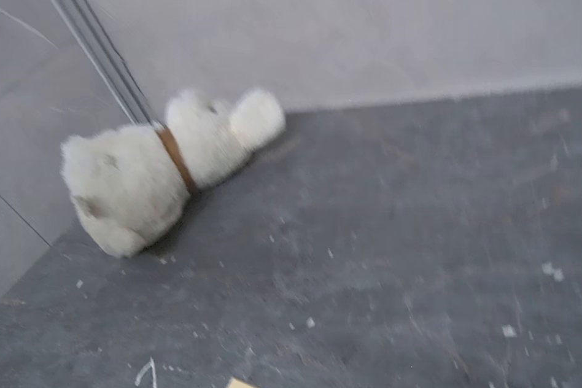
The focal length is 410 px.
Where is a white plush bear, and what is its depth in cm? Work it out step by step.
Pixel: (134, 172)
Endpoints: (74, 207), (284, 121)
Span in the image = √((284 − 74)² + (207 − 121)²) = 227 px
Actual span ≈ 25.5 cm
Distance = focal length × actual span / span in the image = 410 × 25.5 / 227 = 46.1 cm
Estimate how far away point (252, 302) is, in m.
0.375
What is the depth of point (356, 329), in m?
0.311
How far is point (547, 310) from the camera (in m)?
0.261
